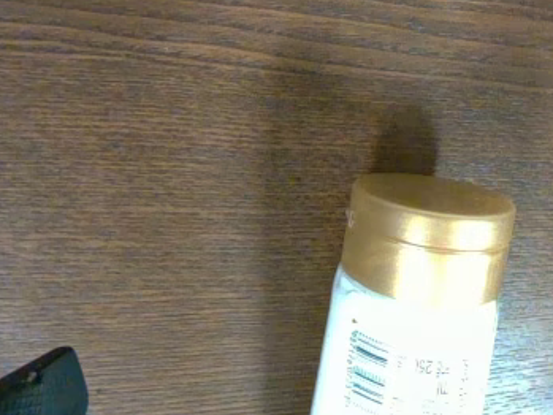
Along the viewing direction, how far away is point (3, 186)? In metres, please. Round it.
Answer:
approximately 0.16 m
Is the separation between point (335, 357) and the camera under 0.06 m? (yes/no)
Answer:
no
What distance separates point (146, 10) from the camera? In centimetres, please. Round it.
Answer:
approximately 15 cm
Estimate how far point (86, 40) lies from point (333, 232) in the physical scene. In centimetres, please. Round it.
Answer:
approximately 9 cm
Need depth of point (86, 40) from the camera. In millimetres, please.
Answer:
approximately 150 mm
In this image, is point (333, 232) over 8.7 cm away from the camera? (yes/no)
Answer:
yes
